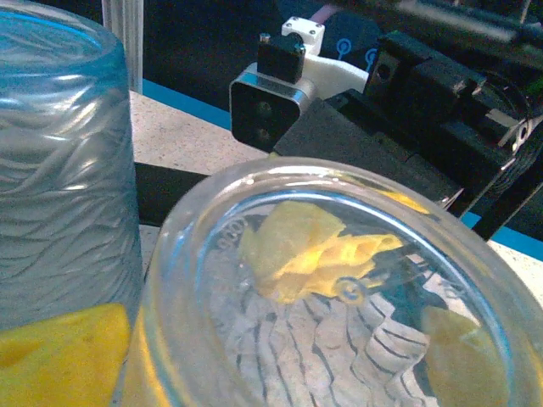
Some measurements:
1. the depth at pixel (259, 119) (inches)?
6.8 in
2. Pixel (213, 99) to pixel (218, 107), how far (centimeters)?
1.3 cm
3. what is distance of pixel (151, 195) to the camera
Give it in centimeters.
22.5 cm
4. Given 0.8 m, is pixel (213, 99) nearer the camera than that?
yes
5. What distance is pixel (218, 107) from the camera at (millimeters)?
499 mm
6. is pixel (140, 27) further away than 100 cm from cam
no
